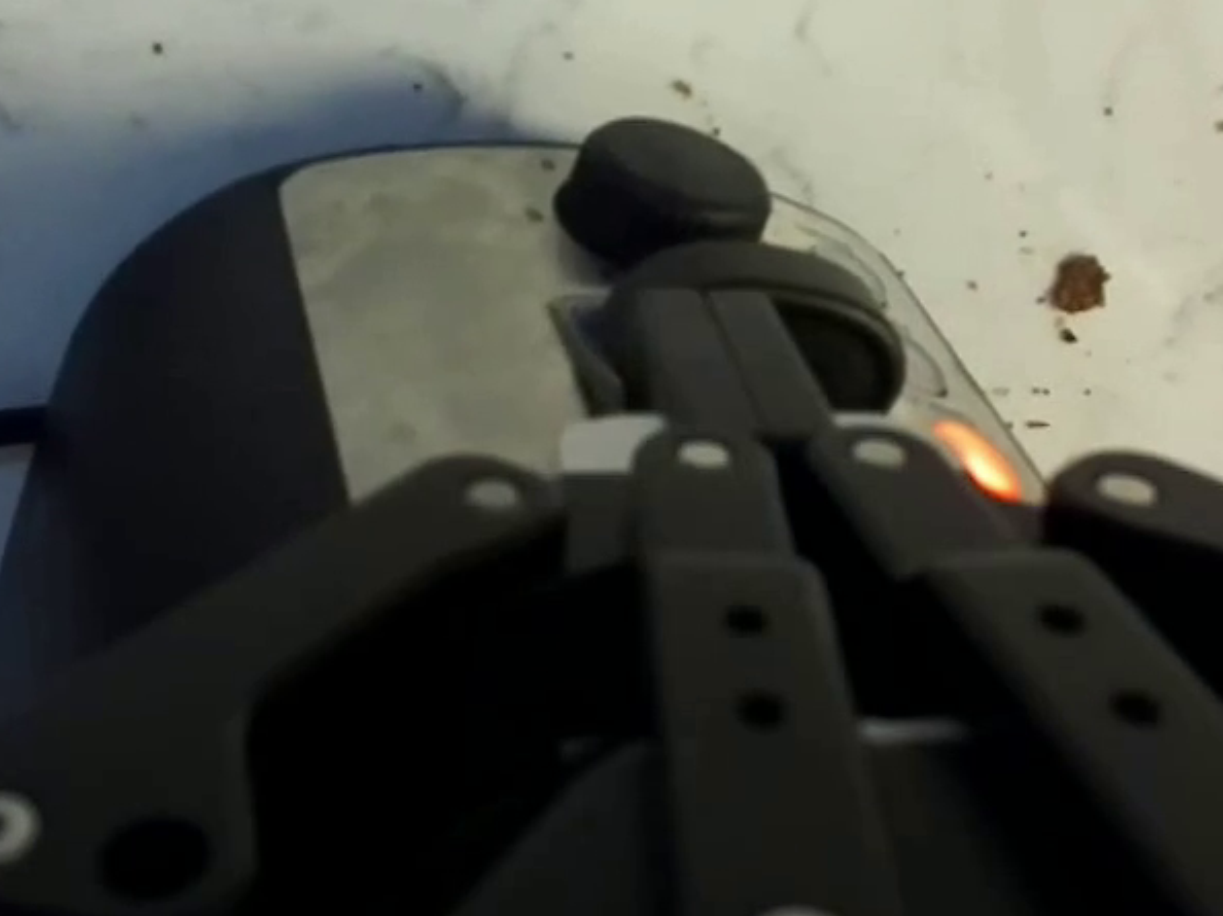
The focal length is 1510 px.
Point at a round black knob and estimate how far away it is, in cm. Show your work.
Position in the image: (659, 190)
Endpoints: (555, 209), (753, 163)
Apparent size = √((753 − 555)² + (209 − 163)²) = 203 px
Physical size ≈ 2.9 cm
Depth = focal length × physical size / apparent size = 1510 × 2.9 / 203 = 21.6 cm
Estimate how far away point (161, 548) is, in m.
0.180
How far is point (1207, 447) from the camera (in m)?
0.319
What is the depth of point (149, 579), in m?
0.180
